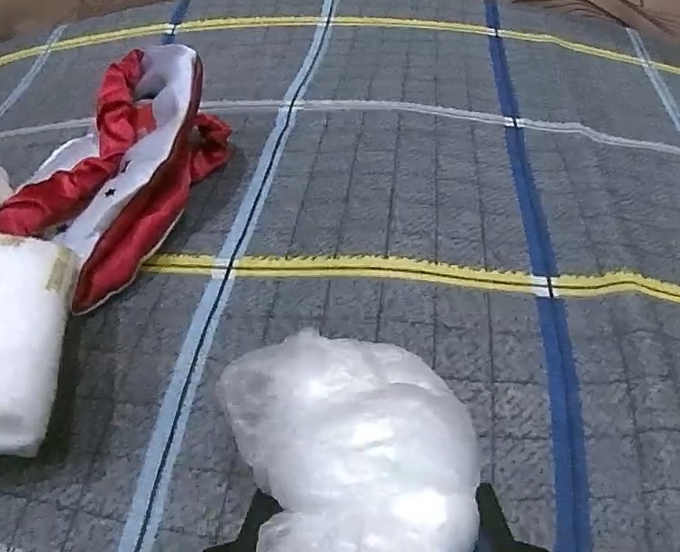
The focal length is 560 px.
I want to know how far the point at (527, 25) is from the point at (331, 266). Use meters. 0.252
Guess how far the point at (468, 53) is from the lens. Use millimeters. 301
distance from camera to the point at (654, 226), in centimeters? 19.4
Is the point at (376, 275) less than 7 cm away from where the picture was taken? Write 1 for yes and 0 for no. 0
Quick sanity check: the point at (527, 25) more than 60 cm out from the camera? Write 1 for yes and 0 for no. 0
